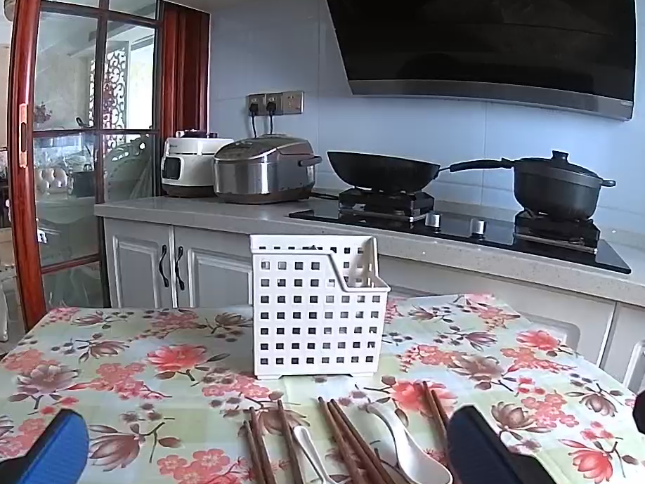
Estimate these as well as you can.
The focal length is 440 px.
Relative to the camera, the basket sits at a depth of eighteen inches.
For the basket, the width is six inches.
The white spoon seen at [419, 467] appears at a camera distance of thirteen inches.
